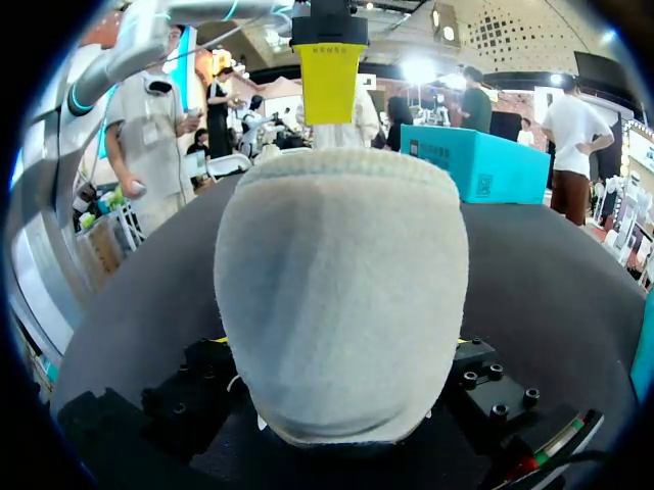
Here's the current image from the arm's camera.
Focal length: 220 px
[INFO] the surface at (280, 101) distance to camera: 373.5 cm
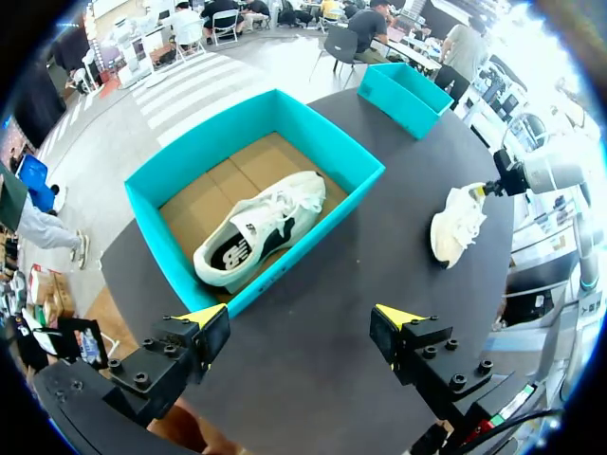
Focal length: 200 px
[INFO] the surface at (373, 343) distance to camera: 35.3 cm
